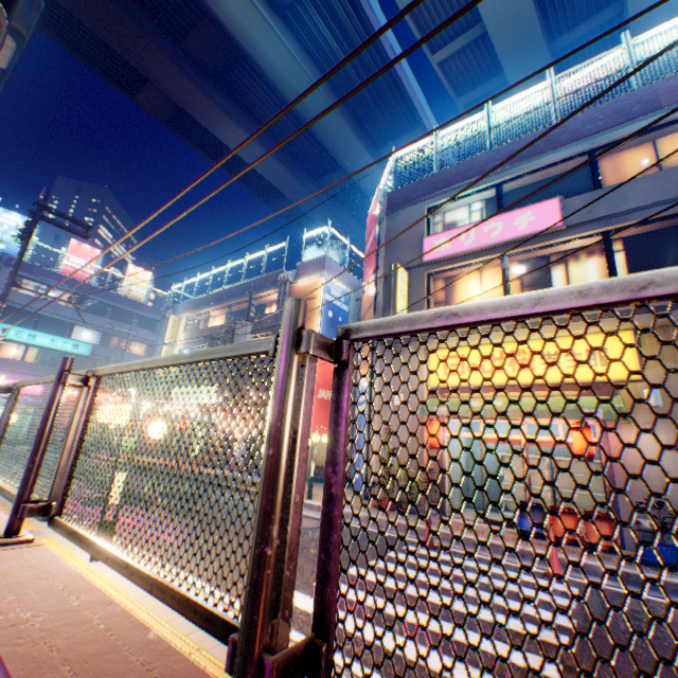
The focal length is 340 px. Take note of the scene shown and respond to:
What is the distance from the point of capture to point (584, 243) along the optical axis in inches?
415

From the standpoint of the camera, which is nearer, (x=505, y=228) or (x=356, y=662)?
(x=356, y=662)

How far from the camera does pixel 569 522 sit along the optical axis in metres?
8.46

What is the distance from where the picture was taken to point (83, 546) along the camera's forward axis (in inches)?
81.2

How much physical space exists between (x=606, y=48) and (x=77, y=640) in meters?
30.3

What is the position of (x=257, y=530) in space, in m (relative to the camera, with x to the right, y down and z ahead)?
(-0.24, 0.57, 1.02)

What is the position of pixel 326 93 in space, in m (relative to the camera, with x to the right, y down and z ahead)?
(-0.84, -16.84, 23.28)

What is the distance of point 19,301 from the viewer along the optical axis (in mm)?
30672

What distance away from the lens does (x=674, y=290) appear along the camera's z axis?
77 cm

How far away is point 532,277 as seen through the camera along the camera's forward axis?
442 inches

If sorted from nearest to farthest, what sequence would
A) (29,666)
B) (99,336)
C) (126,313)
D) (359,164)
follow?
(29,666)
(359,164)
(99,336)
(126,313)

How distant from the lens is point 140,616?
3.46 metres

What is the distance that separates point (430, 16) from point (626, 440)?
23035 mm

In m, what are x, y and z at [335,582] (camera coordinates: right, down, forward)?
(-0.01, 0.76, 1.06)

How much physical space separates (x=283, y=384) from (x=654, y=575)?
878 centimetres

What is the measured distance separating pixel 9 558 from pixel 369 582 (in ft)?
15.9

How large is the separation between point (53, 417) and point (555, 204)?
13.0m

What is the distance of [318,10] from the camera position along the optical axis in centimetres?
1989

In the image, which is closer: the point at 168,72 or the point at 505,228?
the point at 505,228

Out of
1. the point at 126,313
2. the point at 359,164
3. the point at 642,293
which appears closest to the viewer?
the point at 642,293

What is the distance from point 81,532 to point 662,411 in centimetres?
1128

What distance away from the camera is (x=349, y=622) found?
409cm

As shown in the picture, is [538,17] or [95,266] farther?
[95,266]
